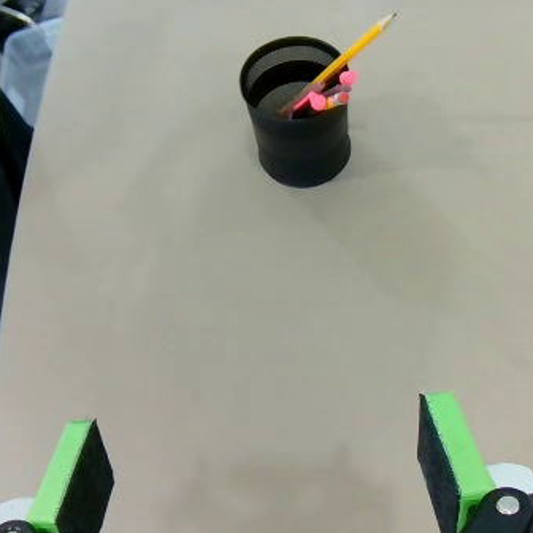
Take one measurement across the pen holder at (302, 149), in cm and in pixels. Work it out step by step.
Actual size ≈ 12.5 cm
Edge pixels: (285, 39), (306, 187)
Size in the image = √((306 − 285)² + (187 − 39)²) = 149 px
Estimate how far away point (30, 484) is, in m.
0.436
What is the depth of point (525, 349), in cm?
41.2
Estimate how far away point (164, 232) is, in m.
0.500
